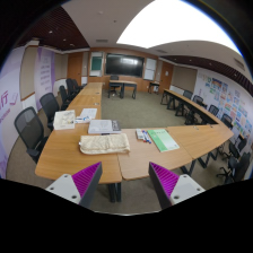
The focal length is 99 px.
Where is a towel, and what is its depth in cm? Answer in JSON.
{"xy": [104, 143], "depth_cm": 69.4}
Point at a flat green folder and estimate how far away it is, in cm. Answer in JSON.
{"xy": [164, 140], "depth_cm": 82.7}
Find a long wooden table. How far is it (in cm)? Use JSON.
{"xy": [136, 158], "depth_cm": 63.7}
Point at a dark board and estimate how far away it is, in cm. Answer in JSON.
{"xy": [124, 65], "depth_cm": 507.0}
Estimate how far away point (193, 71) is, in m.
4.223
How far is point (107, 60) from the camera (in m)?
4.655
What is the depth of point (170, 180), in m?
0.090
